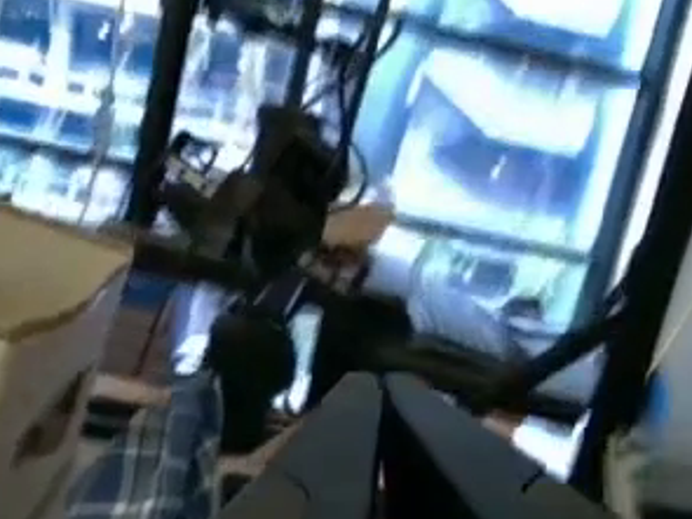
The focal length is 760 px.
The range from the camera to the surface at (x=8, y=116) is 130.3 in.
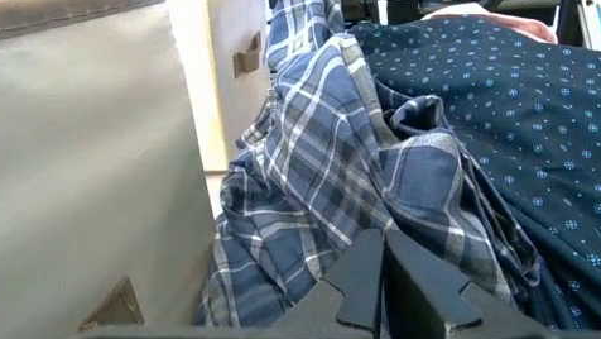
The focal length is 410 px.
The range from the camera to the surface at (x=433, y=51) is 12.6 in.
